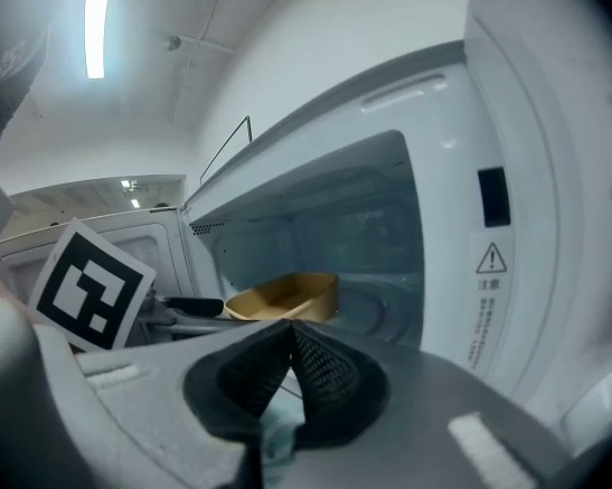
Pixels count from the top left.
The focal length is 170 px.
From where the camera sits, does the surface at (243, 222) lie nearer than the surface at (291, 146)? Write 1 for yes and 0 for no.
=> 0
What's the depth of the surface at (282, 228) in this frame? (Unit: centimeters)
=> 42.6
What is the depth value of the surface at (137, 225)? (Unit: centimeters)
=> 17.6
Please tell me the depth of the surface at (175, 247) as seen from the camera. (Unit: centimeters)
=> 21.7
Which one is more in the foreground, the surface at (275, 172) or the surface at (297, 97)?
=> surface at (275, 172)
